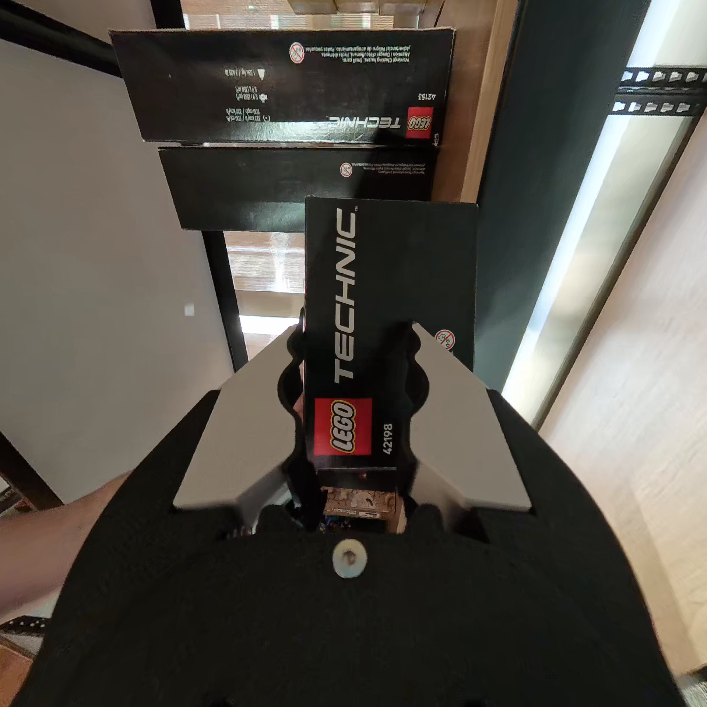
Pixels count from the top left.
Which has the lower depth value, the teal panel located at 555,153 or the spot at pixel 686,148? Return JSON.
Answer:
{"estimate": "teal panel located at 555,153"}
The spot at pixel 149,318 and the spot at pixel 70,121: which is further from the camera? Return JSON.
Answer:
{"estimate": "spot at pixel 149,318"}
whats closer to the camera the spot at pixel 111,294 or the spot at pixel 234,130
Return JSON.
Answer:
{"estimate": "spot at pixel 234,130"}
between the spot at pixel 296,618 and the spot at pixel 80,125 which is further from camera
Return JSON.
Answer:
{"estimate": "spot at pixel 80,125"}
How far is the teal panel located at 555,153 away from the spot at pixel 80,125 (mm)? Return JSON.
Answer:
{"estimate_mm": 617}
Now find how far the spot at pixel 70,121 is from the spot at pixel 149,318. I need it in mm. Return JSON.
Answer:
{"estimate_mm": 313}
